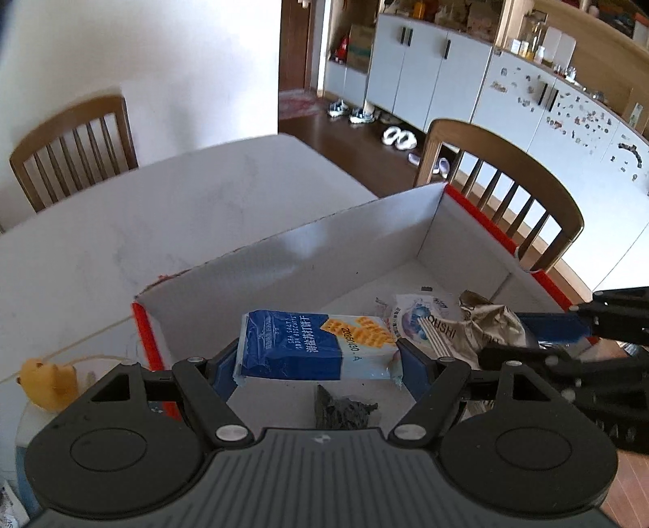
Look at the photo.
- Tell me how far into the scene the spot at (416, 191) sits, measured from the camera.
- 247 millimetres
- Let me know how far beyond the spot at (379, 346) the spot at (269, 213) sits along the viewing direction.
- 238 millimetres
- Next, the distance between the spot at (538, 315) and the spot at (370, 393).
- 147 millimetres
